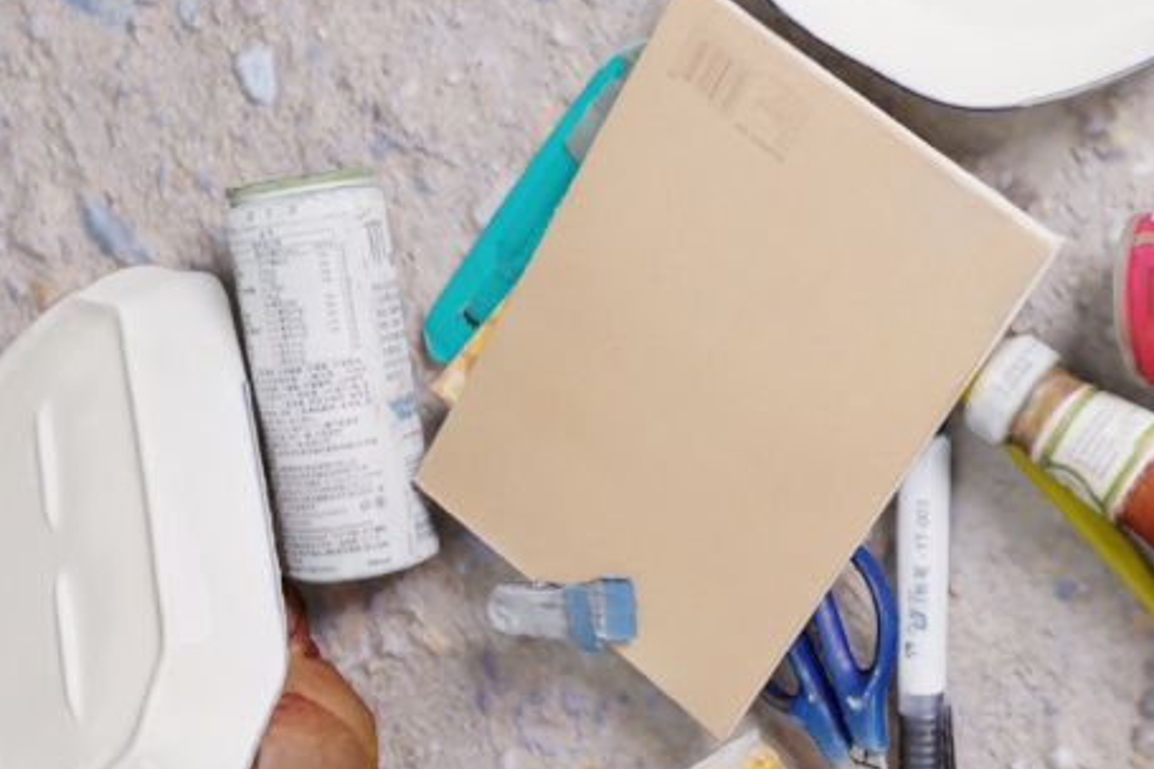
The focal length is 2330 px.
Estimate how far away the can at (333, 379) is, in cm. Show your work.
Edges: (296, 180), (367, 580)
Real size ≈ 14.9 cm
Size in pixels = √((367 − 296)² + (580 − 180)²) = 406 px
Distance from the camera = focal length × real size / size in pixels = 2330 × 14.9 / 406 = 85.5 cm
